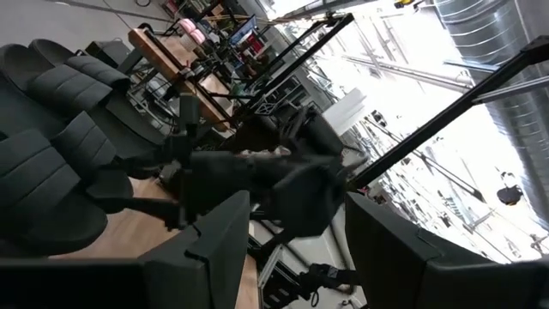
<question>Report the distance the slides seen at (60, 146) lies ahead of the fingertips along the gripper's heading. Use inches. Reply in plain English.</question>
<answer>The forward distance from the fingertips along the gripper's axis to the slides seen at (60, 146) is 7.6 in.</answer>
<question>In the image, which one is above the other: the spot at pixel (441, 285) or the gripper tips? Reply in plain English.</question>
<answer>The gripper tips appear above the spot at pixel (441, 285) in the image.</answer>
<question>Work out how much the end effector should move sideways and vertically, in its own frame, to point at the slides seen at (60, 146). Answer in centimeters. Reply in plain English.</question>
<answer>To line the gripper up with the slides seen at (60, 146) in its own frame, it should move 25.0 cm left and 3.8 cm down.</answer>
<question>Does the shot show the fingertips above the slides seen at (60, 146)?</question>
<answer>No.</answer>
